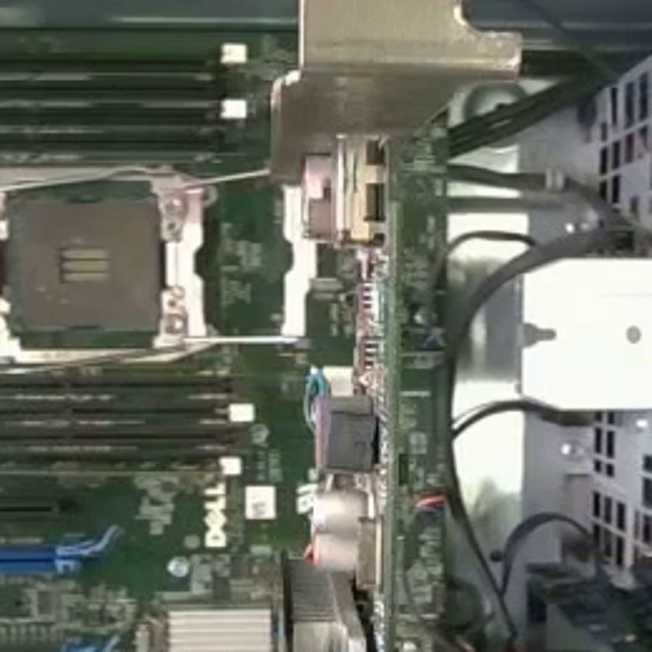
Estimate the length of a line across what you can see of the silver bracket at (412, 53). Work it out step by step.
Actual span ≈ 2.5 cm
Endpoints: (299, 53), (520, 53)
Apparent span = 520 - 299 = 221 px
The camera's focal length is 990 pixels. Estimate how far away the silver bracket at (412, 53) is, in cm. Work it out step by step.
Distance from the camera = focal length * actual span / apparent span = 990 * 2.5 / 221 = 11.2 cm
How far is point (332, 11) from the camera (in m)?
0.112
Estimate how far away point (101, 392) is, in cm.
39.0
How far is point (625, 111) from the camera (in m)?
0.370
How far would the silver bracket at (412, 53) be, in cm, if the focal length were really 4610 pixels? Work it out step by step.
Distance from the camera = focal length * actual span / apparent span = 4610 * 2.5 / 221 = 52.1 cm
